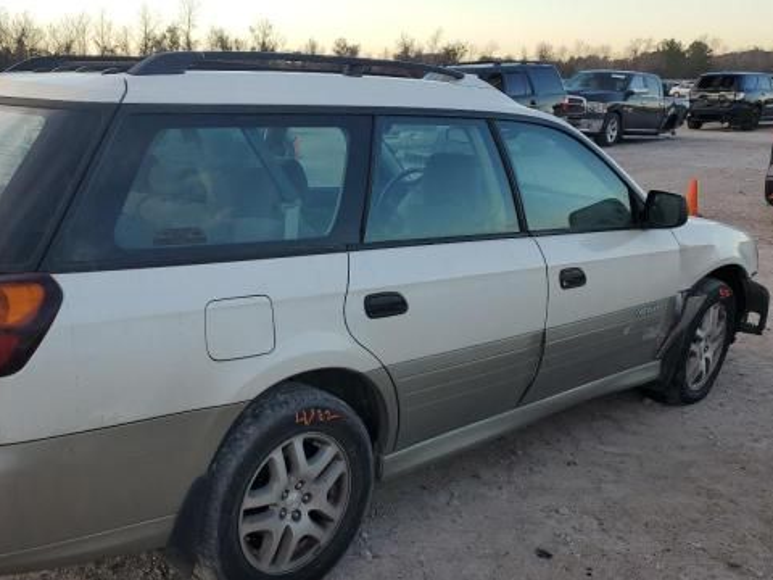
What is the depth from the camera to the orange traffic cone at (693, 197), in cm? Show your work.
Opposite edges: (692, 178), (693, 216)
Real size parallel to the image plane ≈ 37.2 cm
Size in the image = √((693 - 692)² + (216 - 178)²) = 38 px
Focal length ≈ 810 px
Depth = focal length × real size / size in the image = 810 × 37.2 / 38 = 792.9 cm
